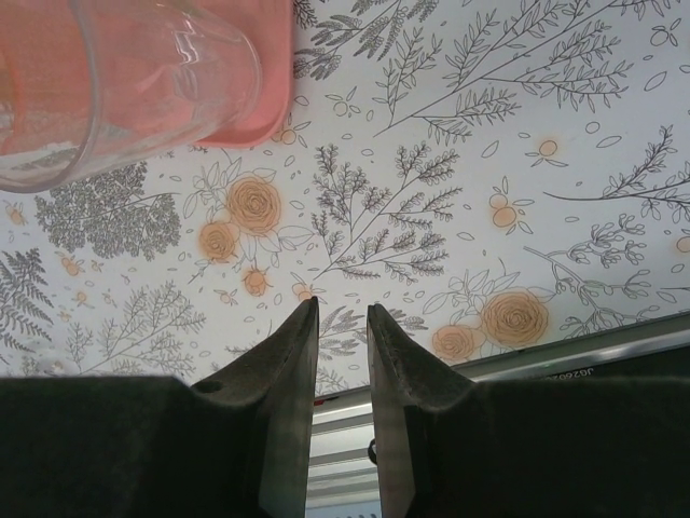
Between the point at <447, 31> and the point at <366, 384>, the one that lies farther from the camera is the point at <366, 384>.
Between the point at <183, 89> and the point at <31, 350>, the one that lies farther from the camera is the point at <31, 350>.
Between the point at <663, 120> and the point at <451, 272>, the one that lies farther from the camera is the point at <451, 272>.
